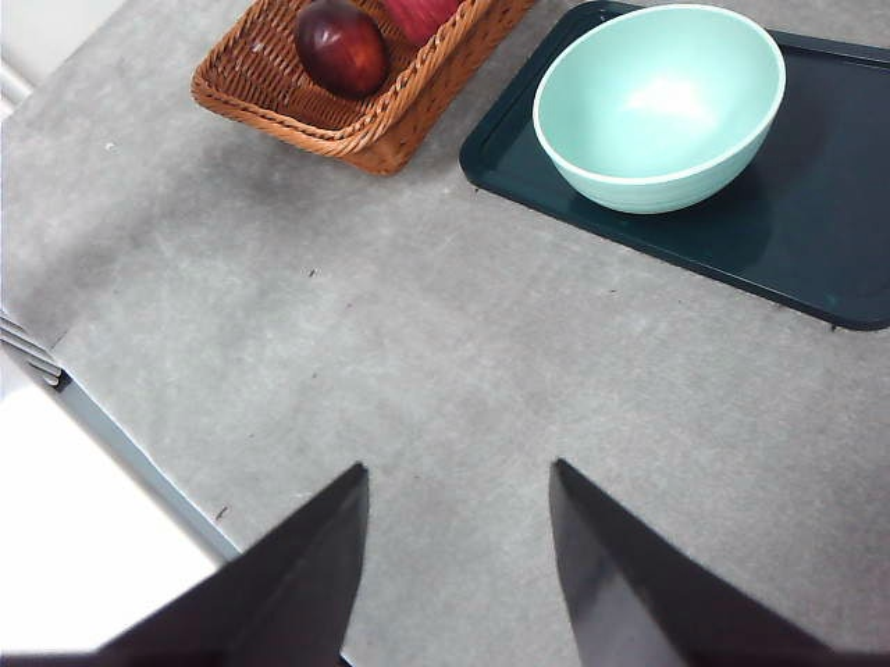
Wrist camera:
Question: In the hand cam, gripper up or down to aim squarely at the plum located at x=341, y=46?
Answer: up

Question: In the hand cam, gripper up or down to aim squarely at the smooth mint-green bowl located at x=654, y=104?
Answer: up

Question: Which way should the end effector shift to line up with the smooth mint-green bowl located at x=654, y=104, left or right?
Answer: right

Question: What lateral offset separates the plum located at x=341, y=46 from the gripper's fingertips in inches?
Answer: left: 3.1

Question: What depth would a depth sensor at the camera report for the smooth mint-green bowl located at x=654, y=104 in inches? Just the number.
Answer: 14.6

Question: What's the lateral misalignment of the flat dark tray located at x=819, y=235 relative to the jaws in inches?
Answer: right: 7.0

